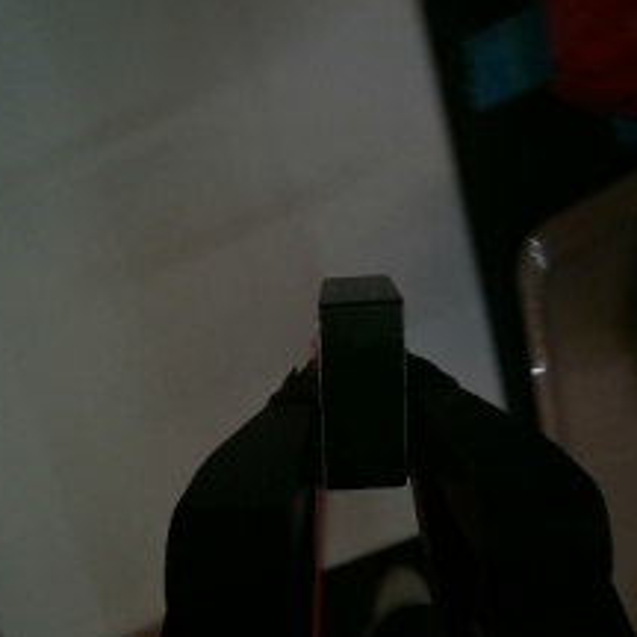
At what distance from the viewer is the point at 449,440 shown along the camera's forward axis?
0.295 ft

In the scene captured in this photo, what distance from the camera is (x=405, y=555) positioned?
0.228 meters

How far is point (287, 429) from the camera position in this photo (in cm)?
9.9

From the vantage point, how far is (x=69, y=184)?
0.715 ft

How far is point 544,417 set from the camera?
0.217m

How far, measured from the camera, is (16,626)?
0.252 metres

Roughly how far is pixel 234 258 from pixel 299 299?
3.3 centimetres

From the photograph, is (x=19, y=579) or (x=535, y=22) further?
(x=19, y=579)

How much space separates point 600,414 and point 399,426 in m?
0.152

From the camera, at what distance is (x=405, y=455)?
4.73 inches

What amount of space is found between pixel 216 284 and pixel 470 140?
12.6 centimetres

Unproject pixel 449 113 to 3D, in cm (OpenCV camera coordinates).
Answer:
(5.8, -6.8, 20.2)

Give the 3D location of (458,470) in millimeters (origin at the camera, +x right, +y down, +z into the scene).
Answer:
(26, 21, 85)

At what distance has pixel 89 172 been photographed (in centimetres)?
21.6

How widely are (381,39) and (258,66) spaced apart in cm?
5.5

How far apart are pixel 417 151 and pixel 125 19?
0.447 ft

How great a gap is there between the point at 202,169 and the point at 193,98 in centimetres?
2.3

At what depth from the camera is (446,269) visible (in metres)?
0.211

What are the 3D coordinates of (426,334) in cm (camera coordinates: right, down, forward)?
(5.1, 0.6, 21.5)
